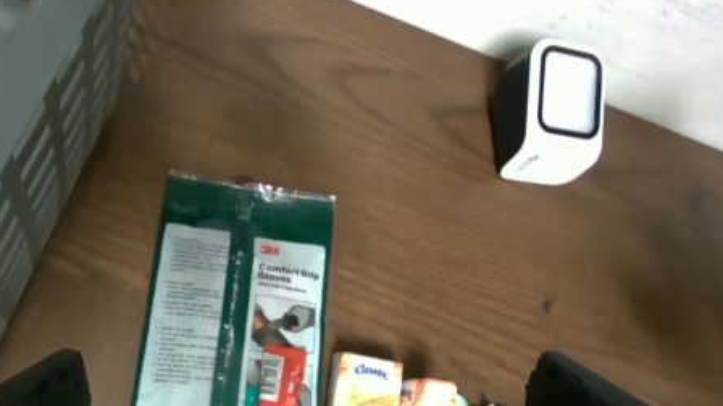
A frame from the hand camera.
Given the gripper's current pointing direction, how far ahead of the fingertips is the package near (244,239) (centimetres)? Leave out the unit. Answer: 29.2
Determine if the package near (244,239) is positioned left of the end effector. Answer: Yes
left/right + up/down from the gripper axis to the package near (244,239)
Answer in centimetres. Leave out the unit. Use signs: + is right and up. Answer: (-4.8, -14.6)
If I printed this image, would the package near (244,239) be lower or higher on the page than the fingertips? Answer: Higher
